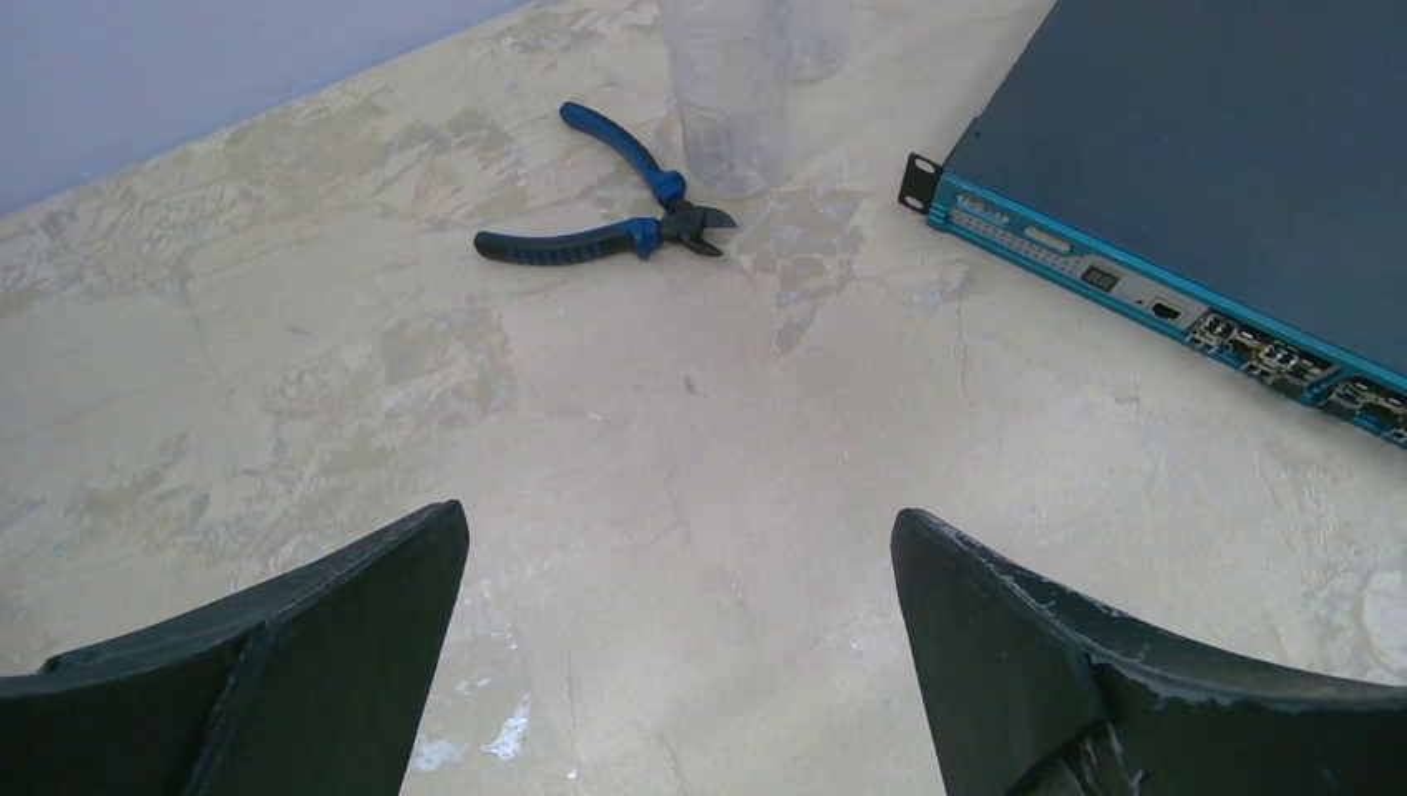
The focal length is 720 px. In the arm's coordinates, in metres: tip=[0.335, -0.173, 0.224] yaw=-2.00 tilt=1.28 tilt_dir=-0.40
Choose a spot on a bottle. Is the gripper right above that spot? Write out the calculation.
Bottle: pixel (725, 33)
Going straight down, the gripper lands at: (737, 641)
Error right in the picture ≈ 0.005 m
Error up in the picture ≈ 0.250 m
Picture right, in the arm's axes = (cos(yaw), sin(yaw)) = (cos(-2.00), sin(-2.00)) = (-0.416, -0.909)
Picture up, in the arm's axes = (-sin(yaw), cos(yaw)) = (0.909, -0.416)
Move = error right × picture right + error up × picture up = 0.005 × (-0.416, -0.909) + 0.250 × (0.909, -0.416) = (0.225, -0.109) m
Goal = tip + move = (0.335, -0.173) + (0.225, -0.109) = (0.560, -0.282) m
Length of the move = √(0.225² + (-0.109)²) = 0.250 m
Lined up (within 0.02 m)? 0.250 ≥ 0.02, so no
